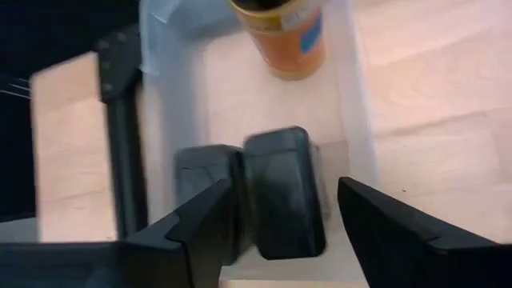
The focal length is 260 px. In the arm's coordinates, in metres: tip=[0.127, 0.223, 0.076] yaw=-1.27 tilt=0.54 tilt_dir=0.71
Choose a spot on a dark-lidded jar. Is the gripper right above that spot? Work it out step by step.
Dark-lidded jar: pixel (284, 190)
Going straight down, the gripper lands at: (282, 191)
Offset right in the image ≈ 0.000 m
Offset up in the image ≈ 0.001 m
Image right, in the arm's axes = (cos(yaw), sin(yaw)) = (cos(-1.27), sin(-1.27)) = (0.296, -0.955)
Image up, in the arm's axes = (-sin(yaw), cos(yaw)) = (0.955, 0.296)
Move = offset right × image right + offset up × image up = 0.000 × (0.296, -0.955) + 0.001 × (0.955, 0.296) = (0.001, 0.000) m
New position = tip + move = (0.127, 0.223) + (0.001, 0.000) = (0.128, 0.223) m
Length of the move = √(0.001² + 0.000²) = 0.001 m
Lined up (within 0.02 m)? 0.001 < 0.02, so yes
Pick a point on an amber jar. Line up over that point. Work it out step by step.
Amber jar: pixel (286, 36)
Going straight down, the gripper lands at: (282, 191)
Offset right in the image ≈ 0.001 m
Offset up in the image ≈ 0.081 m
Image right, in the arm's axes = (cos(yaw), sin(yaw)) = (cos(-1.27), sin(-1.27)) = (0.296, -0.955)
Image up, in the arm's axes = (-sin(yaw), cos(yaw)) = (0.955, 0.296)
Move = offset right × image right + offset up × image up = 0.001 × (0.296, -0.955) + 0.081 × (0.955, 0.296) = (0.078, 0.023) m
New position = tip + move = (0.127, 0.223) + (0.078, 0.023) = (0.205, 0.246) m
Length of the move = √(0.078² + 0.023²) = 0.081 m
Lined up to begin with (within 0.02 m)? 0.081 ≥ 0.02, so no
